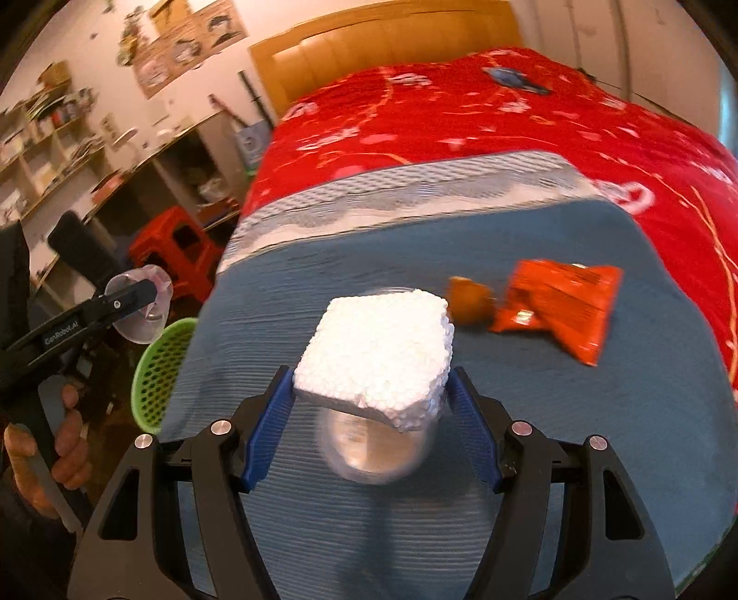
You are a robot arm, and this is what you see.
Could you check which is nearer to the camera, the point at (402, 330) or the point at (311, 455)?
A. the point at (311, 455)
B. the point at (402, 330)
B.

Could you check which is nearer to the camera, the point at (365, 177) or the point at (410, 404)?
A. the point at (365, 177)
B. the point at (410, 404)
B.

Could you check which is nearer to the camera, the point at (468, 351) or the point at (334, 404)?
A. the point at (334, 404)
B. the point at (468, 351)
A.

